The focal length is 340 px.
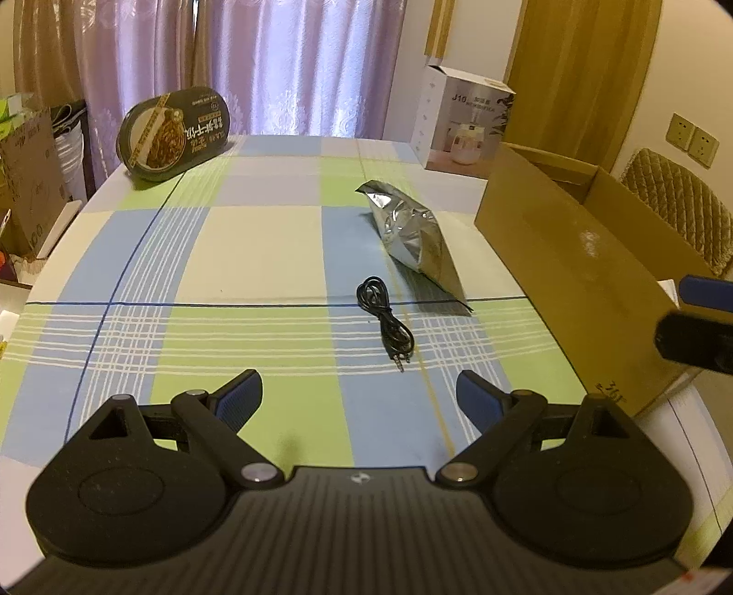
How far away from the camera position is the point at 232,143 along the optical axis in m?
0.561

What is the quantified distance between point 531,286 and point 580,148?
692mm

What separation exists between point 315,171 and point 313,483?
1.666 ft

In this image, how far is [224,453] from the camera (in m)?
0.065

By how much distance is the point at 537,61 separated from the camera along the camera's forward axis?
1.835ft

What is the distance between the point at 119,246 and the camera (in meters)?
0.324

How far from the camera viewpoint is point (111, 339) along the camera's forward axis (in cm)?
23.9

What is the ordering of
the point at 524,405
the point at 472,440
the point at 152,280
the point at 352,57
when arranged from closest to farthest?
the point at 524,405, the point at 472,440, the point at 152,280, the point at 352,57

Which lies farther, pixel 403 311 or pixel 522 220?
pixel 522 220

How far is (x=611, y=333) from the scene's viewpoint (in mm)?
240

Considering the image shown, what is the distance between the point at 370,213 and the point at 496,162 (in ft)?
0.587

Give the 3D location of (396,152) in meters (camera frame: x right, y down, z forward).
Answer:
(0.068, -0.268, 0.619)

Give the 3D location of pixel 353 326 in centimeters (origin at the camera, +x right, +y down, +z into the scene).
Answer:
(-0.6, 3.0, 29.8)

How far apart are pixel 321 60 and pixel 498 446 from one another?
58.51 inches

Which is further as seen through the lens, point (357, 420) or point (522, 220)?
point (522, 220)

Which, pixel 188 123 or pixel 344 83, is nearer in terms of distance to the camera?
pixel 188 123

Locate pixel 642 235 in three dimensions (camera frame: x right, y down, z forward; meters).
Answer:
(0.402, -0.081, 0.361)

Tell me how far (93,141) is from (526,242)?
1677 millimetres

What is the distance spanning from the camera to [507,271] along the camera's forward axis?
1.290ft

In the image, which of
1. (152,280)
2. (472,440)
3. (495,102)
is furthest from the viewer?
(495,102)

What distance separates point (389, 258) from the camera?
376 mm

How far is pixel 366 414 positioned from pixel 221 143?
0.503 metres

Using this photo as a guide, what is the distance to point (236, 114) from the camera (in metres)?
1.260
